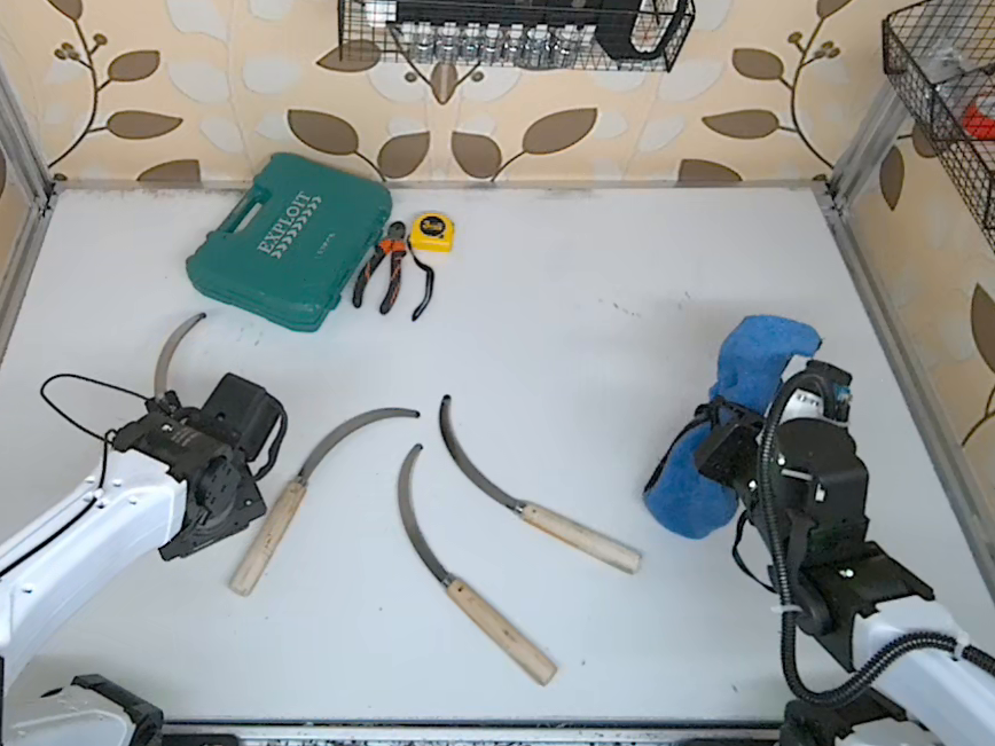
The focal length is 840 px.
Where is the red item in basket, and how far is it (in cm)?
(977, 124), 82.5 cm
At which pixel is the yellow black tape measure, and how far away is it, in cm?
(433, 232), 115.5 cm
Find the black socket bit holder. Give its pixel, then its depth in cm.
(632, 2), 85.0 cm
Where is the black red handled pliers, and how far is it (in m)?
(394, 246), 1.144 m
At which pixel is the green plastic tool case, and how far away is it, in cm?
(298, 245), 109.3 cm
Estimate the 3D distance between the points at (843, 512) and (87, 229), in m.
0.988
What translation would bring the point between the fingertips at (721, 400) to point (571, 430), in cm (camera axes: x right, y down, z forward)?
-13.1, 5.0, 10.1
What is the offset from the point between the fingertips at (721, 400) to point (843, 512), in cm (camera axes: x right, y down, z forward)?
0.4, 5.1, -22.3
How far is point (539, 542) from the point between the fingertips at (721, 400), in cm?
24.0
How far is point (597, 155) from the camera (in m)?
1.209
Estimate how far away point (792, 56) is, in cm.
109.6
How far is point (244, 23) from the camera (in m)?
1.052
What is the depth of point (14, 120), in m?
1.163
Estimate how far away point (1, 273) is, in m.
1.192
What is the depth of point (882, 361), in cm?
104.8
